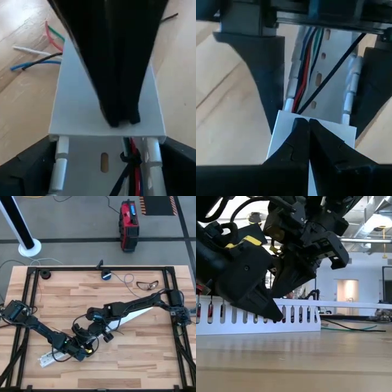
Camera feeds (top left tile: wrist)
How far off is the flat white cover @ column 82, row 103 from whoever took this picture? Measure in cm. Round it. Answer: 10
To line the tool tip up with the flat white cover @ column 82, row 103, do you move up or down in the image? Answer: up
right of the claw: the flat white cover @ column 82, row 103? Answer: No.
